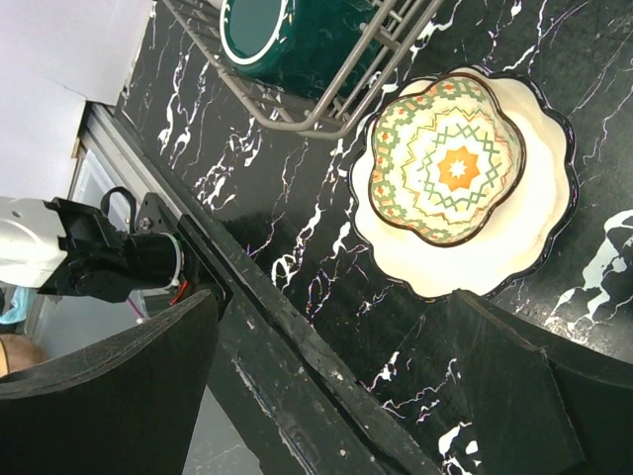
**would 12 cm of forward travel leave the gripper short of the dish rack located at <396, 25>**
yep

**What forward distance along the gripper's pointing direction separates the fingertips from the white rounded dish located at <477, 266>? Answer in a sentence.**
The forward offset of the white rounded dish located at <477, 266> from the gripper's fingertips along the gripper's axis is 5.9 cm.

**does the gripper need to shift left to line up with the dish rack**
nope

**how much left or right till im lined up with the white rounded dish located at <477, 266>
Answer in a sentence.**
Lining my fingers up with the white rounded dish located at <477, 266> takes a sideways move of 8.5 cm to the right.

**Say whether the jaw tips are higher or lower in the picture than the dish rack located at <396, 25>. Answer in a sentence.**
The jaw tips are lower in the picture.

